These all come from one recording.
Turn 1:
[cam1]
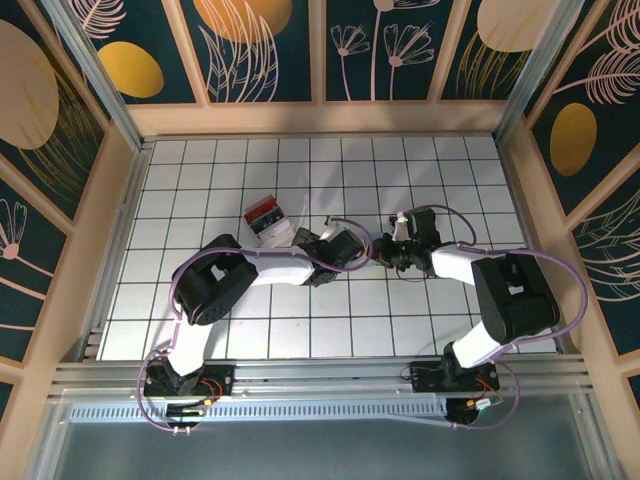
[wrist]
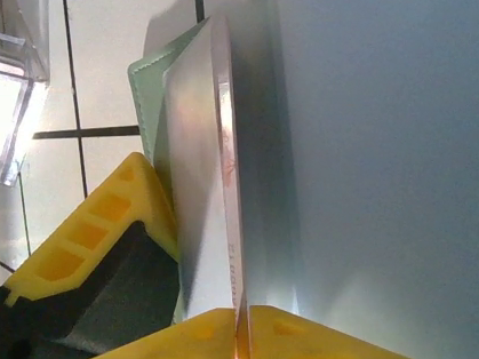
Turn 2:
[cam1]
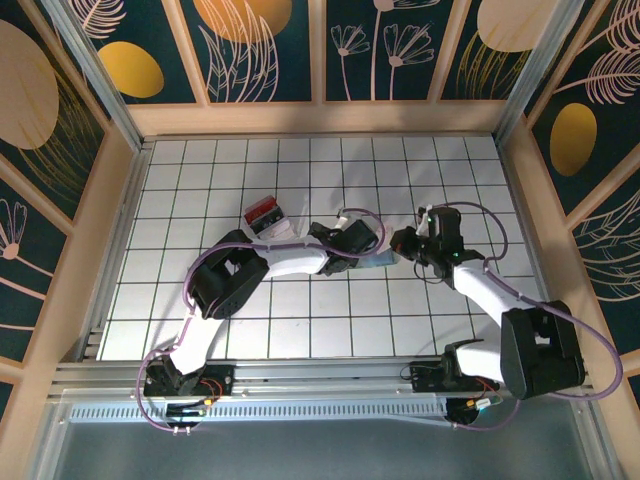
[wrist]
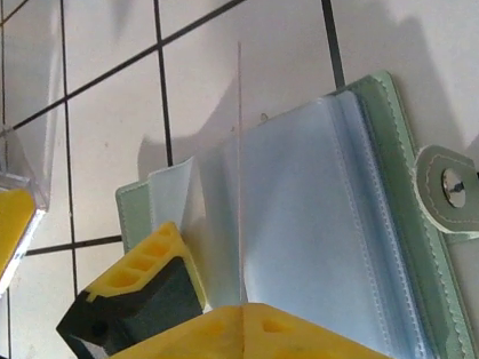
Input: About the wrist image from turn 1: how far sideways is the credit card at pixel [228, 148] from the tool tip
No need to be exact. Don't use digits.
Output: Left by three millimetres.
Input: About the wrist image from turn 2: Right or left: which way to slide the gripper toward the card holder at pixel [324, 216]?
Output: Right.
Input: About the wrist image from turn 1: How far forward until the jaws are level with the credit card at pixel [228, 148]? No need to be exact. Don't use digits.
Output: Thirty-four millimetres.
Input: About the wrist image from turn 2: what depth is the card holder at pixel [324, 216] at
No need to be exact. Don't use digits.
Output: One hundred sixty-four millimetres.
